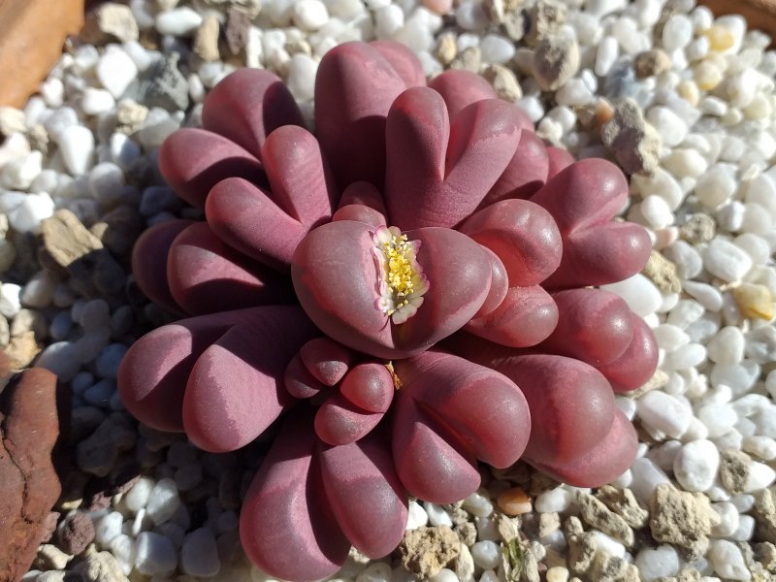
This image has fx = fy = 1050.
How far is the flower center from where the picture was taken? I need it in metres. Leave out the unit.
0.137

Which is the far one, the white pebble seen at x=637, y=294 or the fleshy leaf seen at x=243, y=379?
white pebble

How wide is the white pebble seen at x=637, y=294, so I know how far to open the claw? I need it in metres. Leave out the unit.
0.006

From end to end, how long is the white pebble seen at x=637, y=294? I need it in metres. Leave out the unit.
0.010

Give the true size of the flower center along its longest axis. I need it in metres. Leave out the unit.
0.012

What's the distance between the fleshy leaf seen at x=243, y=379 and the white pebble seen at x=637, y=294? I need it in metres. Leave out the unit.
0.071

